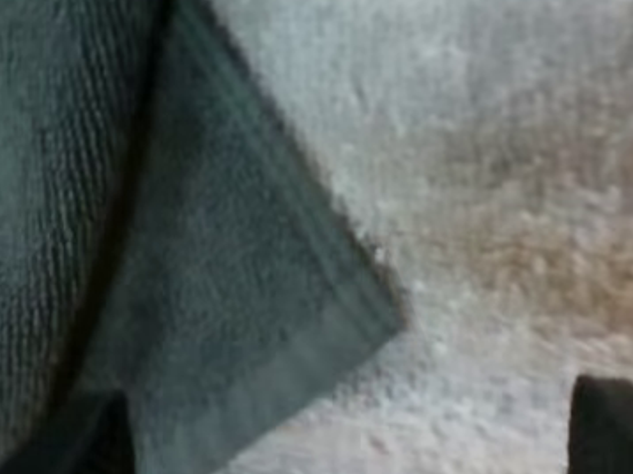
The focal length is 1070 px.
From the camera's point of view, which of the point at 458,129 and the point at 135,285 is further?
the point at 135,285

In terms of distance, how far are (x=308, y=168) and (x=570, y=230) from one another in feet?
0.17

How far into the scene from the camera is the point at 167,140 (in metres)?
0.22

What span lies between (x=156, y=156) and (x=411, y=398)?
71mm

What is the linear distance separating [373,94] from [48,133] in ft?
0.22

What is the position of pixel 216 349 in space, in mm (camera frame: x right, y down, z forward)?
(-21, 23, 223)

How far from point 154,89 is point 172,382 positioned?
0.204 feet

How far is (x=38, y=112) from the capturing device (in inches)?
8.50

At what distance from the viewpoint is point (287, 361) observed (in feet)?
0.71

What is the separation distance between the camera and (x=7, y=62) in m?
0.22

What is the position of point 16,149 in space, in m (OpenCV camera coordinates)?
(-0.062, -0.018, 0.220)

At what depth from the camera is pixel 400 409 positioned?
0.676ft

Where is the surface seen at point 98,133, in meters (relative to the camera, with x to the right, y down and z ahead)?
(-0.044, -0.021, 0.215)

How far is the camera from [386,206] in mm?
200

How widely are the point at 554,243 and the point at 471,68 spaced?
34mm

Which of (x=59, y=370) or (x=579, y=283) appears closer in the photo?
(x=579, y=283)

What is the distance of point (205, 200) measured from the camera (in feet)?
0.71

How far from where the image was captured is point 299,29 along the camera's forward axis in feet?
0.66

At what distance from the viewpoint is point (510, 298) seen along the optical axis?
19.3 cm
